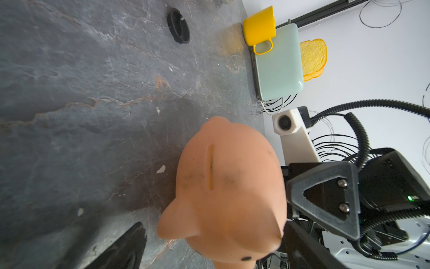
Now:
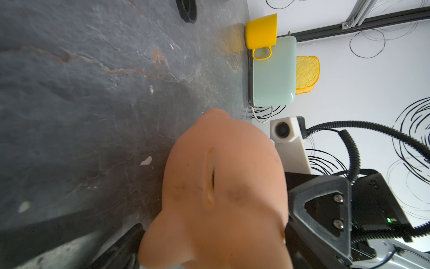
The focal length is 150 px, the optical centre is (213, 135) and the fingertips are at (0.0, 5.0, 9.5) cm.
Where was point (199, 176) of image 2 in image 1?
[202, 166]
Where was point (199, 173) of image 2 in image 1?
[201, 164]
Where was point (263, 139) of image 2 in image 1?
[255, 136]
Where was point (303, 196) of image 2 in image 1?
[301, 185]
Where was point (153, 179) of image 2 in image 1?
[168, 184]
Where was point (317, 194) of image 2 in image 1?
[318, 181]
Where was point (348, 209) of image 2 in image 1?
[354, 192]
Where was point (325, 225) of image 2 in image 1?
[329, 210]
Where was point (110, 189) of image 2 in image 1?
[135, 195]
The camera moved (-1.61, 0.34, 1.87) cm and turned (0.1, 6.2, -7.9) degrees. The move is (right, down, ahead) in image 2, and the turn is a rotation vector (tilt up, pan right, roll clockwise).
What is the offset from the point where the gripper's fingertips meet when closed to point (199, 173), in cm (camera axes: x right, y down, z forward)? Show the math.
Match in image 1: (201, 164)
Lens distortion: small
With the camera's turn undone = (201, 164) rotated by (-0.1, -6.2, 7.9) degrees = (181, 162)
Shift in x = 181 - 199 = -18 px
Pixels from centre = 181 - 213 = -32 px
Depth = (focal length * move right - pixels from centre * move ahead) / shift = (150 * (-1.61) - (-32) * 1.87) / (-18) = (-241.5 - (-59.84)) / (-18) = -181.66 / (-18) = 10.1 cm
Right of the camera: about -1.0 cm
Down from the camera: about 2.4 cm
Offset = (right, down, depth) - fingertips = (-1.0, 2.4, 10.1) - (0.0, 5.0, 9.5) = (-1.0, -2.6, 0.6) cm
Is that point where the fingertips would close? no
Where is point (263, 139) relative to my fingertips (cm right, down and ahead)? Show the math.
Match in image 1: (255, 136)
Lens distortion: small
With the camera's turn undone = (255, 136) rotated by (-0.1, -6.2, 7.9) degrees = (237, 141)
Shift in x = 237 - 263 = -26 px
Pixels from centre = 237 - 213 = 24 px
Depth = (focal length * move right - pixels from centre * move ahead) / shift = (150 * (-1.61) - 24 * 1.87) / (-26) = (-241.5 - 44.88) / (-26) = -286.38 / (-26) = 11.0 cm
Right of the camera = (x - centre x) * depth / focal length = (263 - 213) * 11.0 / 150 = 3.7 cm
Down from the camera = (y - centre y) * depth / focal length = (139 - 135) * 11.0 / 150 = 0.3 cm
Offset = (right, down, depth) - fingertips = (3.7, 0.3, 11.0) - (0.0, 5.0, 9.5) = (3.7, -4.7, 1.5) cm
Is that point where the fingertips would close? no
